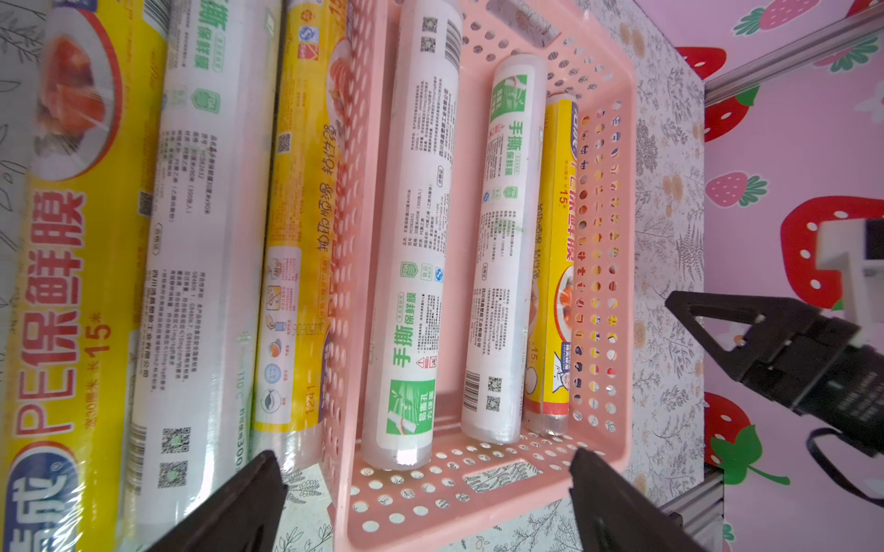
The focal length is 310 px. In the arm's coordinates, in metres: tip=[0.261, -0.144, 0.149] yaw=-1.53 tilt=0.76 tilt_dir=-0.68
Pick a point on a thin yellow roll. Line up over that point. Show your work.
Thin yellow roll: pixel (302, 240)
Where the gripper would land: (341, 389)
Gap right in the picture ≈ -0.023 m
Gap up in the picture ≈ 0.079 m
Picture right, in the arm's axes = (cos(yaw), sin(yaw)) = (cos(-1.53), sin(-1.53)) = (0.041, -0.999)
Picture up, in the arm's axes = (-sin(yaw), cos(yaw)) = (0.999, 0.041)
Move = gap right × picture right + gap up × picture up = -0.023 × (0.041, -0.999) + 0.079 × (0.999, 0.041) = (0.078, 0.026) m
Goal = tip + move = (0.261, -0.144) + (0.078, 0.026) = (0.339, -0.118) m
Length of the move = √(0.078² + 0.026²) = 0.082 m
Already lined up (within 0.02 m)? 0.082 ≥ 0.02, so no
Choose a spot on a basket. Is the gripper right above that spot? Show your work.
Basket: pixel (503, 516)
Where the gripper would land: (341, 389)
Gap right in the picture ≈ 0.086 m
Gap up in the picture ≈ -0.073 m
Picture right, in the arm's axes = (cos(yaw), sin(yaw)) = (cos(-1.53), sin(-1.53)) = (0.041, -0.999)
Picture up, in the arm's axes = (-sin(yaw), cos(yaw)) = (0.999, 0.041)
Move = gap right × picture right + gap up × picture up = 0.086 × (0.041, -0.999) + (-0.073) × (0.999, 0.041) = (-0.069, -0.089) m
Goal = tip + move = (0.261, -0.144) + (-0.069, -0.089) = (0.192, -0.233) m
Length of the move = √((-0.069)² + (-0.089)²) = 0.113 m
Lined up (within 0.02 m)? 0.113 ≥ 0.02, so no
